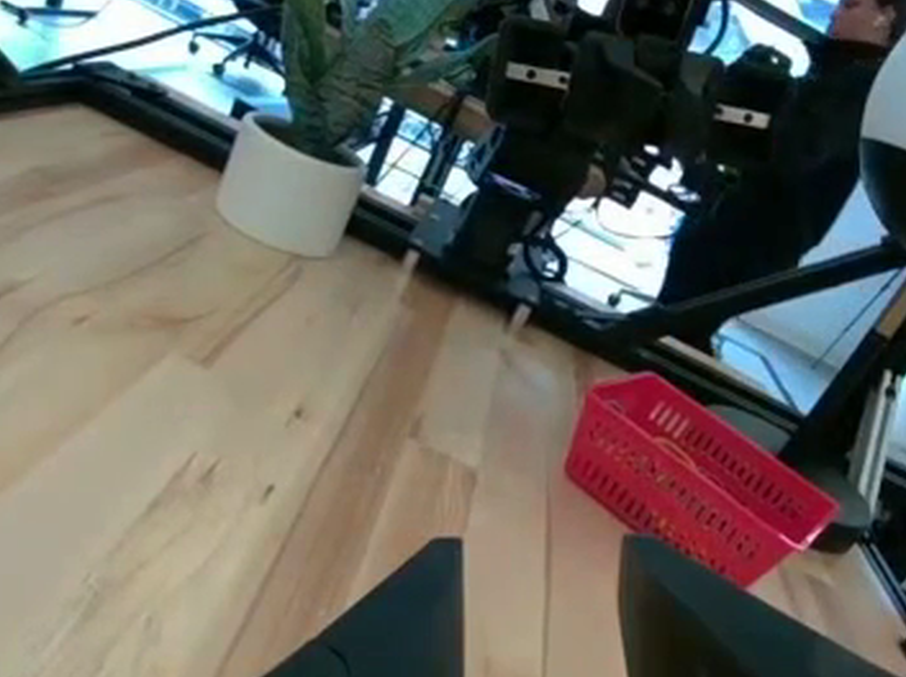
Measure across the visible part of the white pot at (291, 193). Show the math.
True span ≈ 9.8 cm
Edges: (229, 159), (348, 219)
Span in the image = √((348 - 229)² + (219 - 159)²) = 133 px
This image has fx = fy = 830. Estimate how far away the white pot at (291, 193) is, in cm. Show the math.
Distance = focal length × true span / span in the image = 830 × 9.8 / 133 = 61.2 cm
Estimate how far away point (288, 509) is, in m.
0.369
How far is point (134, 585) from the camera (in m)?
0.293
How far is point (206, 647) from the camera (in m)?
0.285
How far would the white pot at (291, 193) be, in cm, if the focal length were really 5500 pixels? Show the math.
Distance = focal length × true span / span in the image = 5500 × 9.8 / 133 = 405.3 cm
